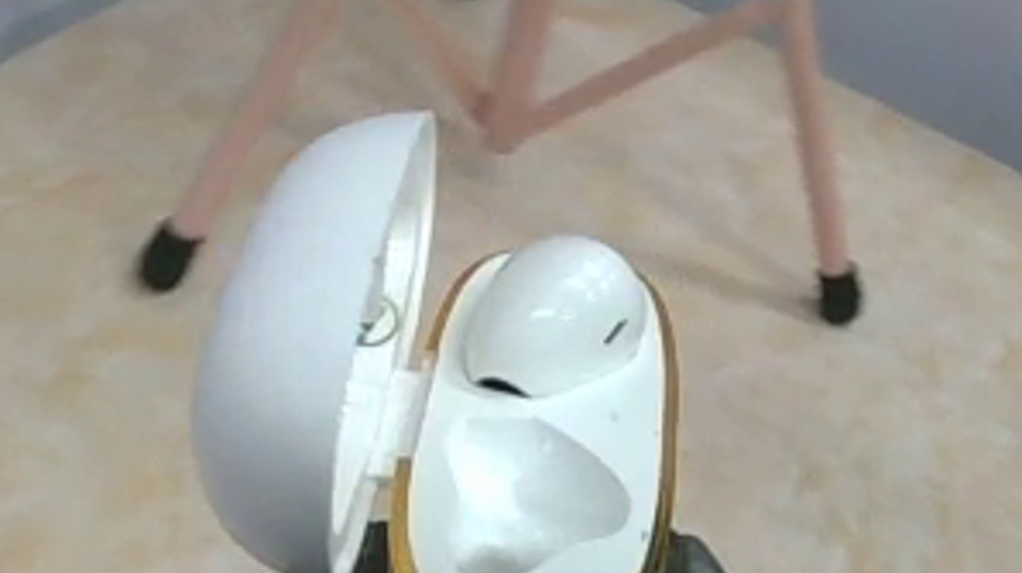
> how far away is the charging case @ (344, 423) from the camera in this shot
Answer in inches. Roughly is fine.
Around 4 in.
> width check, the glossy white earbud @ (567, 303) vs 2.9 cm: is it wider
No.
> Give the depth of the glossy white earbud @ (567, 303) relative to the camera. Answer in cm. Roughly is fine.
Around 13 cm.
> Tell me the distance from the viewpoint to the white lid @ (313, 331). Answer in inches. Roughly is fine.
Around 4 in.
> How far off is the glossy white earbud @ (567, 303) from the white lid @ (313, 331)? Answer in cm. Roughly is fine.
Around 3 cm.
